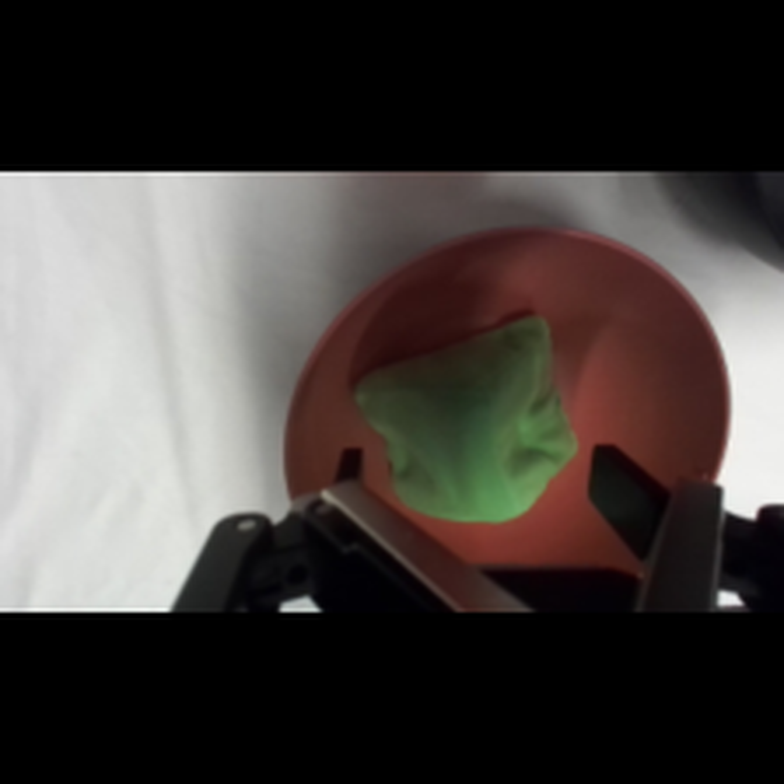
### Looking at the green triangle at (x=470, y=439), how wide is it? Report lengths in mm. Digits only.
89

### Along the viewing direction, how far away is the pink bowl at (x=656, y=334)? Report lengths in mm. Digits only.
170

